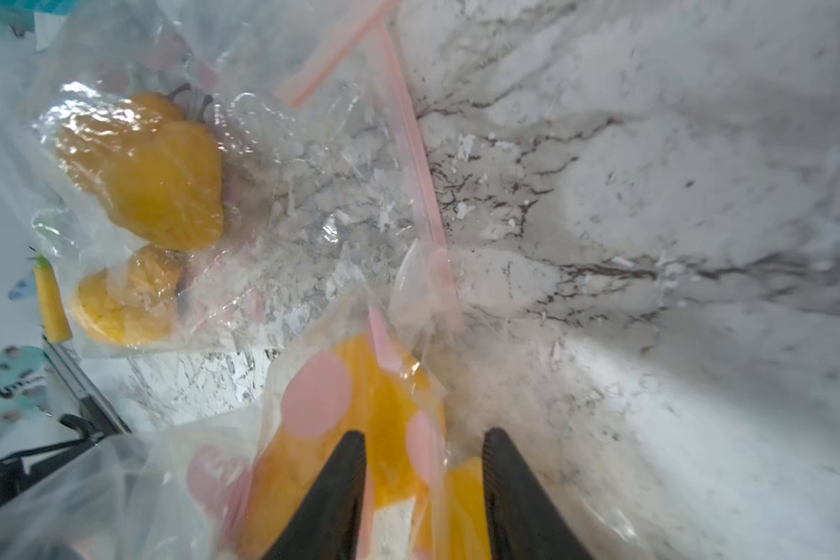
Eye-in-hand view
Measured at the fingertips, my distance to the bag at [208, 204] is 204 mm.
